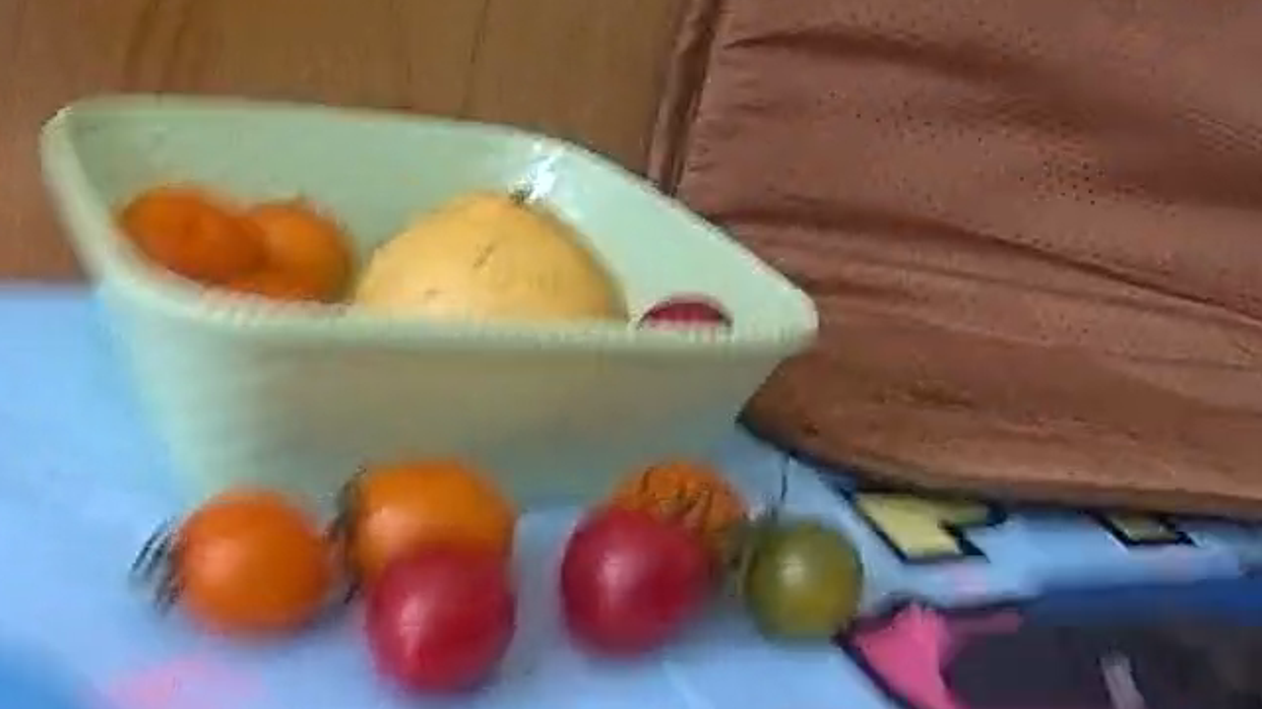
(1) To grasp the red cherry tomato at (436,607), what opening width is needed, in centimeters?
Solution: Looks like 2.7 cm.
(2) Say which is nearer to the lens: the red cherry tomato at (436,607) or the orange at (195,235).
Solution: The red cherry tomato, it seems.
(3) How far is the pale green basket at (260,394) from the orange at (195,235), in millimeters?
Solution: Looks like 89 mm.
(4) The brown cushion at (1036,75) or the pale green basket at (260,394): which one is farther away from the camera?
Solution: The brown cushion sits farther back.
